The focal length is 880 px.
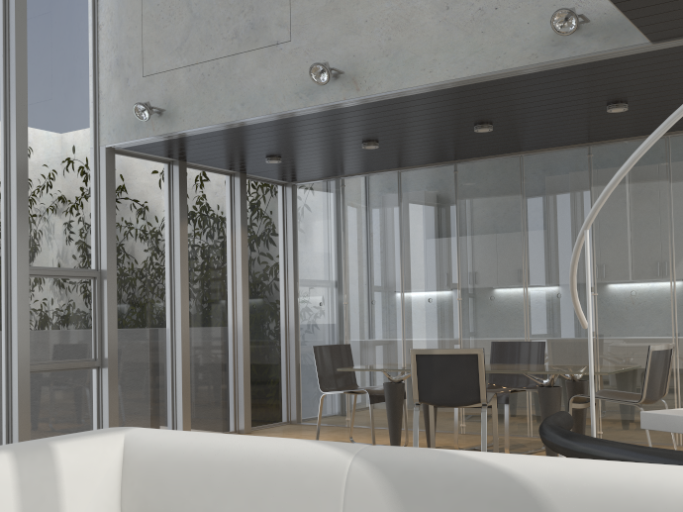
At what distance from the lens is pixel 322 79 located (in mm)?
6178

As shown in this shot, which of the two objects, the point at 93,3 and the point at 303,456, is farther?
the point at 93,3

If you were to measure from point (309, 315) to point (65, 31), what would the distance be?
13.0ft

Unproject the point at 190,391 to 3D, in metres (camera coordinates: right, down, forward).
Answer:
(-1.47, 1.32, 8.45)

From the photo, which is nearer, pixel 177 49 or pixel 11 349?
pixel 11 349

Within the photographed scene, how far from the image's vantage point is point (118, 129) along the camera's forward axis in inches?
295

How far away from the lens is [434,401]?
640 centimetres

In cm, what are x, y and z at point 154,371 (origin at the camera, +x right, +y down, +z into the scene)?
(-173, 107, 807)

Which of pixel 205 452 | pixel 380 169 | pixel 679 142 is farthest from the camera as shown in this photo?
pixel 380 169

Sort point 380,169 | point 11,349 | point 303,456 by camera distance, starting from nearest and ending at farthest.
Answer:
point 303,456 < point 11,349 < point 380,169

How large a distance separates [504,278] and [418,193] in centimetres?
128

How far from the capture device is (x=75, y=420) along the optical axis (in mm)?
7257

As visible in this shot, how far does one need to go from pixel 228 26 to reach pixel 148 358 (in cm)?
309

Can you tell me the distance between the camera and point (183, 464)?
3223mm

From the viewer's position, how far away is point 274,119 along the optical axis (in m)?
6.71

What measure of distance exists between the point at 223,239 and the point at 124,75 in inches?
83.9

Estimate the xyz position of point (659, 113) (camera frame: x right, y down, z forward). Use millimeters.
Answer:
(2473, -1106, 6935)

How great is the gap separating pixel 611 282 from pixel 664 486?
5788 mm

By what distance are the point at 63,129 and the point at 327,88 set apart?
2.45 meters

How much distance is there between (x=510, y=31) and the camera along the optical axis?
5611mm

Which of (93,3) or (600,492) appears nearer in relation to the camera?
(600,492)

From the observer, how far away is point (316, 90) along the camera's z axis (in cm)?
640

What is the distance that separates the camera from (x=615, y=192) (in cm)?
794
